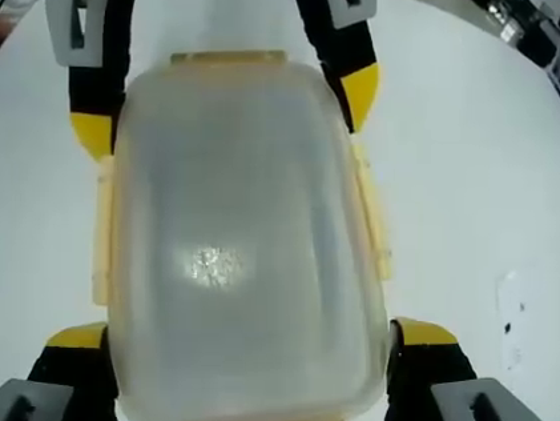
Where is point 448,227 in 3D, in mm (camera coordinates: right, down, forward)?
(143, 16, 207)

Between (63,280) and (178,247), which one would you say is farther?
(63,280)

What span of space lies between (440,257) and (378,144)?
0.345 feet

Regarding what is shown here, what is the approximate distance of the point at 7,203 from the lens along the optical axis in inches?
5.69

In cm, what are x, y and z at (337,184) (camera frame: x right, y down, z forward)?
(2.7, -1.2, 12.9)

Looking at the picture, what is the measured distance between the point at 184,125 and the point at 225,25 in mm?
183

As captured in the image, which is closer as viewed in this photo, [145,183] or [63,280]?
[145,183]

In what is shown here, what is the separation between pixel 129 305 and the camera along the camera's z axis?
9.7 cm

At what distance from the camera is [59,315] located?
134 millimetres

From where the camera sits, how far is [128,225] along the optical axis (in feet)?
0.356

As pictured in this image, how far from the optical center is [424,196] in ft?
0.694

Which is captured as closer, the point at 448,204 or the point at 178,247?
the point at 178,247

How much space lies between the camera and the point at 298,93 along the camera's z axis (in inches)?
5.47

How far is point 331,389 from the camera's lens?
0.321 feet

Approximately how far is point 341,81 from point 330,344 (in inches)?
4.31

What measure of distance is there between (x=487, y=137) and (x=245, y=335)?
331 millimetres

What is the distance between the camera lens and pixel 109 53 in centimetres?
8.2
